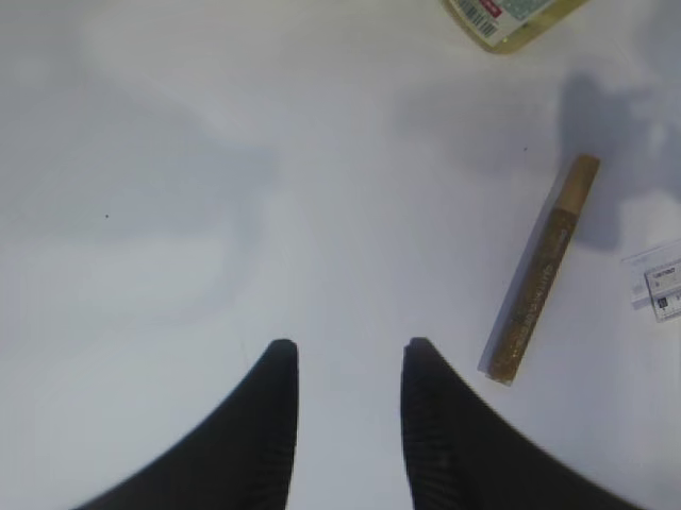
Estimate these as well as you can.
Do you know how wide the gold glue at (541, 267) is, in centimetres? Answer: The span of the gold glue at (541, 267) from edge to edge is 1.4 cm.
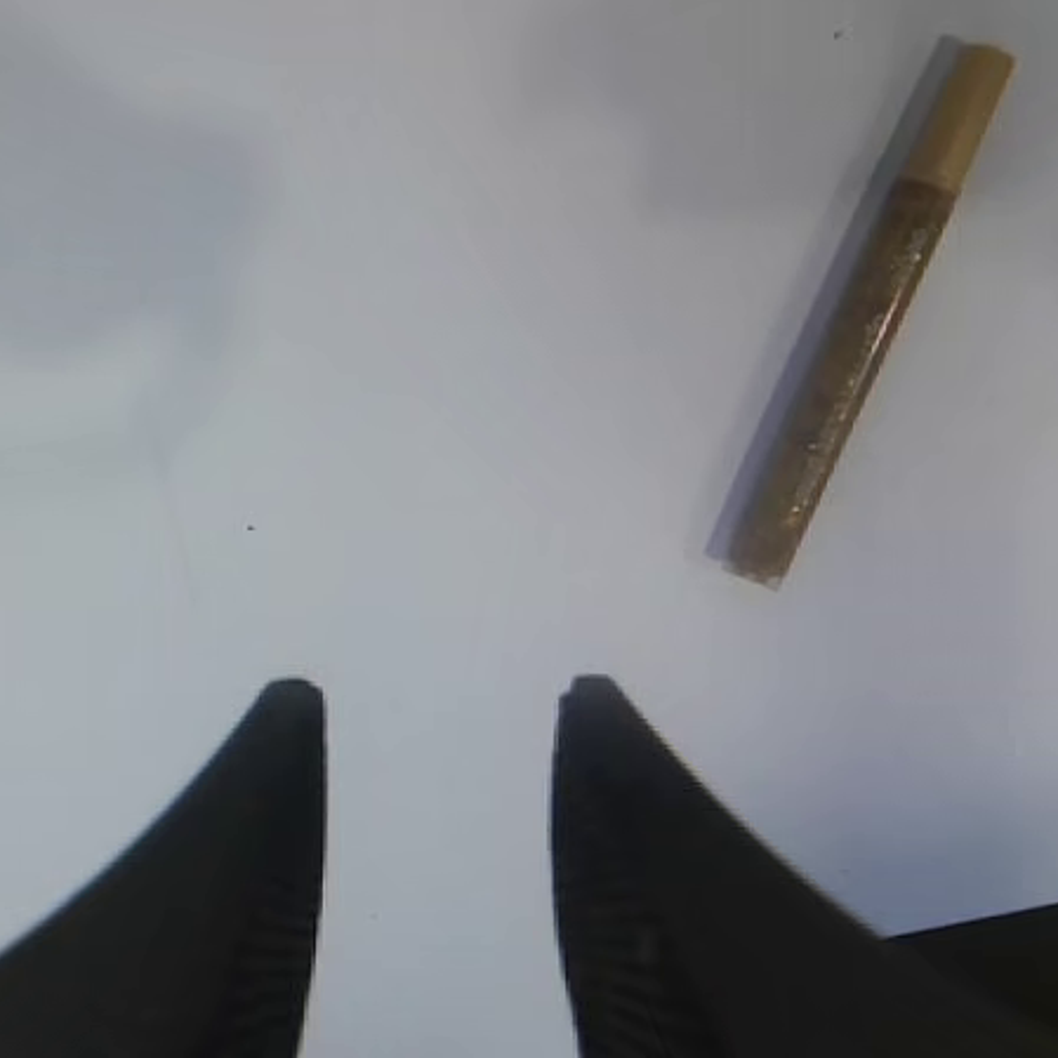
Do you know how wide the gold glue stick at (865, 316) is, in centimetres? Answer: The span of the gold glue stick at (865, 316) from edge to edge is 1.4 cm.
